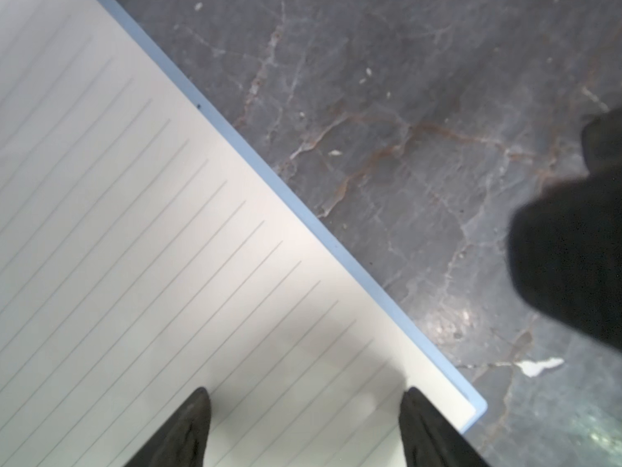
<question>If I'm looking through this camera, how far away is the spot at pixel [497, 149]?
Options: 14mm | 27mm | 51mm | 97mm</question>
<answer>97mm</answer>
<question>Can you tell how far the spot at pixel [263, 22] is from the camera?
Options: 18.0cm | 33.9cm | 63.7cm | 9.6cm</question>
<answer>9.6cm</answer>
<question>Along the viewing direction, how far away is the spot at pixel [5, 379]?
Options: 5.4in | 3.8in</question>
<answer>3.8in</answer>
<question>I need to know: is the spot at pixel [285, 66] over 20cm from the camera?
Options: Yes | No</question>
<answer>No</answer>
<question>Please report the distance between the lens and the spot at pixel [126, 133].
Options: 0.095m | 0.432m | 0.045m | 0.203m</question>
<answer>0.095m</answer>
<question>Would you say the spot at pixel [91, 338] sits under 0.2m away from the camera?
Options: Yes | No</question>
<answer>Yes</answer>
